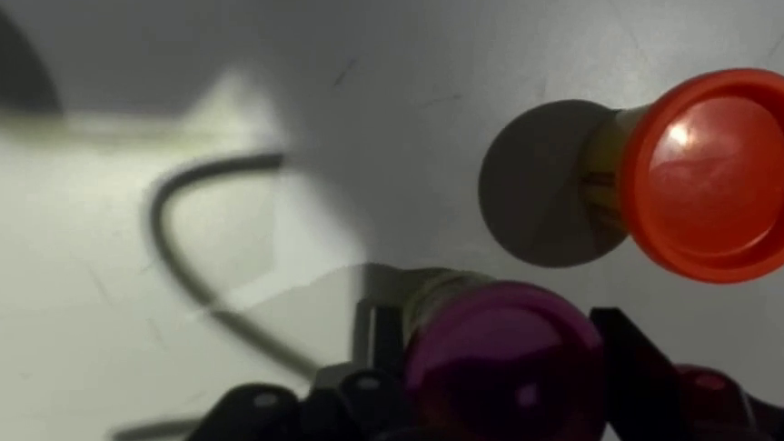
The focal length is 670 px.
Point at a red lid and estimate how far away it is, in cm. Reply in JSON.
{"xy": [727, 180], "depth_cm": 16.4}
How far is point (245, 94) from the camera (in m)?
0.20
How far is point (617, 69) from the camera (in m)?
0.20
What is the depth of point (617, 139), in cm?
18.2
